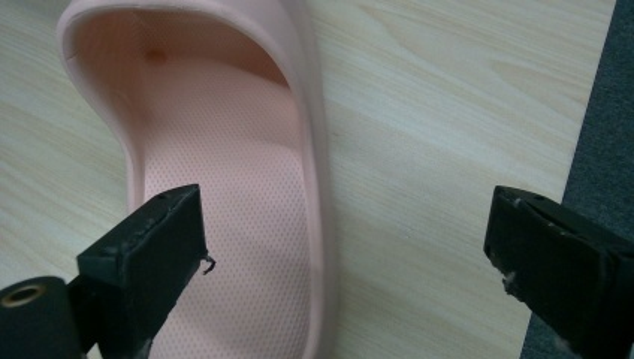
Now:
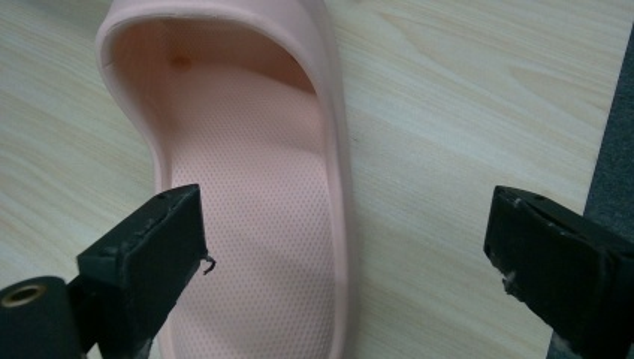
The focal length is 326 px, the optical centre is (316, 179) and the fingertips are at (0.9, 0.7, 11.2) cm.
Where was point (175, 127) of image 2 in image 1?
[149, 122]
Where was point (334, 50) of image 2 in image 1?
[311, 43]
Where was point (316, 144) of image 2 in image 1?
[292, 138]
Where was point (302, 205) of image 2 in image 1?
[278, 200]
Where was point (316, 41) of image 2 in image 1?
[289, 33]
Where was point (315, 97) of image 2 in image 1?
[290, 92]
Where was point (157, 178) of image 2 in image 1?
[130, 174]
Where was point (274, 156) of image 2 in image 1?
[250, 151]
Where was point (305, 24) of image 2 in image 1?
[278, 15]
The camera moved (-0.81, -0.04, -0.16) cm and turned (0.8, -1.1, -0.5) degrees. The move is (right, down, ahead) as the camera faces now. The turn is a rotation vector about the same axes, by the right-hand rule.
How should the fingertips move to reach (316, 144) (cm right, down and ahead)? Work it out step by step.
In image 1: (292, 138)
Lens distortion: small
With the camera's turn undone = (292, 138) rotated by (-0.8, 1.1, 0.5) degrees = (299, 142)
Parallax in x = 299 - 316 = -17 px
Pixels from centre = 299 - 316 = -17 px
Depth = (focal length * move right - pixels from centre * move ahead) / parallax = (326 * (-0.81) - (-17) * (-0.16)) / (-17) = (-264.06 - 2.72) / (-17) = -266.78 / (-17) = 15.7 cm
Right of the camera = (x - centre x) * depth / focal length = (316 - 316) * 15.7 / 326 = 0.0 cm
Down from the camera = (y - centre y) * depth / focal length = (144 - 179) * 15.7 / 326 = -1.7 cm
Offset = (right, down, depth) - fingertips = (0.0, -1.7, 15.7) - (0.9, 0.7, 11.2) = (-0.9, -2.4, 4.5) cm
If I closed now, would that point be between the fingertips? no
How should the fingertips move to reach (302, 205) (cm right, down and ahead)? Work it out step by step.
In image 1: (278, 200)
Lens distortion: small
With the camera's turn undone = (278, 200) rotated by (-0.8, 1.1, 0.5) degrees = (284, 204)
Parallax in x = 284 - 302 = -18 px
Pixels from centre = 284 - 316 = -32 px
Depth = (focal length * move right - pixels from centre * move ahead) / parallax = (326 * (-0.81) - (-32) * (-0.16)) / (-18) = (-264.06 - 5.12) / (-18) = -269.18 / (-18) = 15.0 cm
Right of the camera = (x - centre x) * depth / focal length = (302 - 316) * 15.0 / 326 = -0.6 cm
Down from the camera = (y - centre y) * depth / focal length = (205 - 179) * 15.0 / 326 = 1.2 cm
Offset = (right, down, depth) - fingertips = (-0.6, 1.2, 15.0) - (0.9, 0.7, 11.2) = (-1.5, 0.5, 3.8) cm
If I closed now, would that point be between the fingertips? no
